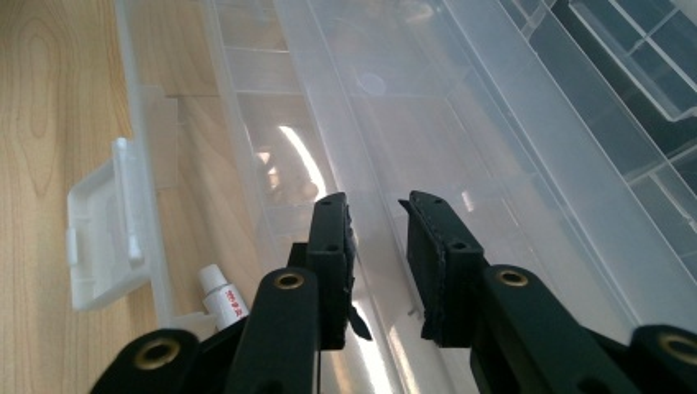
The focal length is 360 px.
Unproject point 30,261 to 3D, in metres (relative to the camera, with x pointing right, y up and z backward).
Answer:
(-0.188, -0.039, -0.211)

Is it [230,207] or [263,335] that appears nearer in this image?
[263,335]

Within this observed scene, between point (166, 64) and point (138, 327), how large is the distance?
0.231m

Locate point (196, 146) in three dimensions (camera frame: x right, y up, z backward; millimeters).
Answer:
(-124, 41, -292)

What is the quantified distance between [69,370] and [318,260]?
7.97 inches

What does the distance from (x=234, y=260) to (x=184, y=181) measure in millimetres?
74

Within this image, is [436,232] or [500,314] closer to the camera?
[500,314]

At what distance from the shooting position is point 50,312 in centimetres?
20.2

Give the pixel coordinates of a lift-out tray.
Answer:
(387, 115)

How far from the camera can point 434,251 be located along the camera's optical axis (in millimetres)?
81

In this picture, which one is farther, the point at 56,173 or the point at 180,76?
the point at 180,76

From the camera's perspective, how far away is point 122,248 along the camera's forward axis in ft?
0.532

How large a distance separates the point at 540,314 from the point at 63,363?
24.1 cm

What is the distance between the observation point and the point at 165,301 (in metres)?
0.132

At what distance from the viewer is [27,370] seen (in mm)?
187

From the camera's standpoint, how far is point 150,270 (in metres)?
0.150

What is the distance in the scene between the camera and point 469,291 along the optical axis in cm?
7.7

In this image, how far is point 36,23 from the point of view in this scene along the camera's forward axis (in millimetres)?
295
